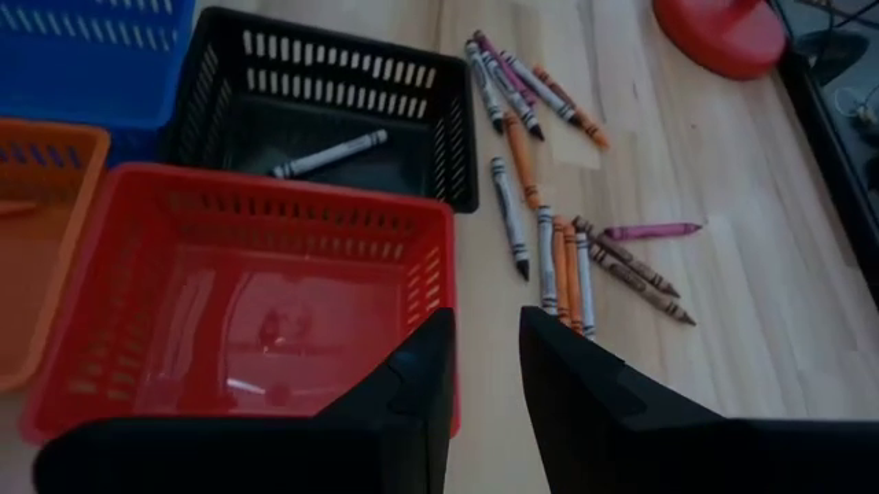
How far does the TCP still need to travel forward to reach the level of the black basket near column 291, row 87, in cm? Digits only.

20.5

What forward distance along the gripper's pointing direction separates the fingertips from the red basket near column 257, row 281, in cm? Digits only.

12.1

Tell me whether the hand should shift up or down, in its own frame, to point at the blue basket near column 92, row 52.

up

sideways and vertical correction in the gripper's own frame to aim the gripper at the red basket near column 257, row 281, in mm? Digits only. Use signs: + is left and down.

(110, 45)

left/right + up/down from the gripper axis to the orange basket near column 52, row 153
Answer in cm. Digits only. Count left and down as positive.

(18.5, -2.6)

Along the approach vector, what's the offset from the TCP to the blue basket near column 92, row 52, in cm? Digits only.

19.7

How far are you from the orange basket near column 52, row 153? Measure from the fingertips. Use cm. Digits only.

21.4

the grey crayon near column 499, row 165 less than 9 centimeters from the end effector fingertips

No.

